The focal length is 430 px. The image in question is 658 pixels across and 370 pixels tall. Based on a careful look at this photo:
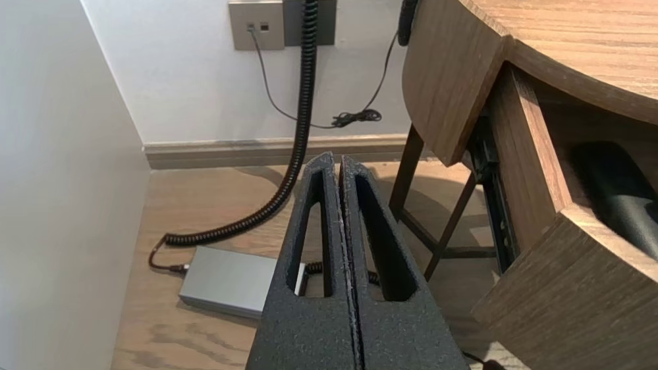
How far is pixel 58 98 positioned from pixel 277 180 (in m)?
0.467

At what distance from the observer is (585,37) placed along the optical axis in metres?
0.321

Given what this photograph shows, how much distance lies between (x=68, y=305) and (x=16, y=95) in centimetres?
28.2

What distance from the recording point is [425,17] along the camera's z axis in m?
0.386

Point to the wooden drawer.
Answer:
(591, 309)

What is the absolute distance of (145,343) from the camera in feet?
2.307

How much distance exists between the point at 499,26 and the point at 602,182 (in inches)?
5.87

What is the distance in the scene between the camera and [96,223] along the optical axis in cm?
64.3

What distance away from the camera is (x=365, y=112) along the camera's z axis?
85.8 centimetres

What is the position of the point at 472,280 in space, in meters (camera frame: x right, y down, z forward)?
(0.267, 0.178, 0.822)

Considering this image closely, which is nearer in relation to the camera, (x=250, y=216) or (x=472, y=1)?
(x=472, y=1)

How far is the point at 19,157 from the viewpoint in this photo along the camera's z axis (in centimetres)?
45.6

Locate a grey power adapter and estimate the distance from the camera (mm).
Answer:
[232,283], 711 mm

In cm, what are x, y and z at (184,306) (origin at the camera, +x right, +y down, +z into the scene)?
(-25.6, 21.5, 74.3)

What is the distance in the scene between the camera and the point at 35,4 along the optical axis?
0.488 meters

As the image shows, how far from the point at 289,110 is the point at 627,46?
596 mm

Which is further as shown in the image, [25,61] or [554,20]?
[25,61]

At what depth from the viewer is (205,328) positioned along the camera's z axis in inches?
28.47

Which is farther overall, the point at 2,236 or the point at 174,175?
the point at 174,175
